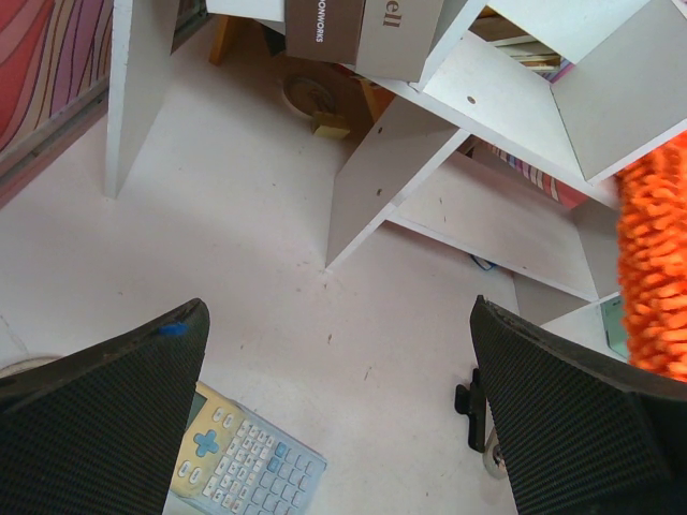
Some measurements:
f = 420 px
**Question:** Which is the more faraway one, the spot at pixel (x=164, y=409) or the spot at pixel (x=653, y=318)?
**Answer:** The spot at pixel (x=653, y=318).

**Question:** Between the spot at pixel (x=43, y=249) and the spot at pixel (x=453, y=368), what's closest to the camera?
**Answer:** The spot at pixel (x=43, y=249).

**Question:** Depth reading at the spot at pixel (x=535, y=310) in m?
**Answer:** ~0.607 meters.

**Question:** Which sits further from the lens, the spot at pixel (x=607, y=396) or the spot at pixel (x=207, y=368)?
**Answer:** The spot at pixel (x=207, y=368).

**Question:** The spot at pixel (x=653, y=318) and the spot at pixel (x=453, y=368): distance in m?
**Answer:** ~0.236 meters.

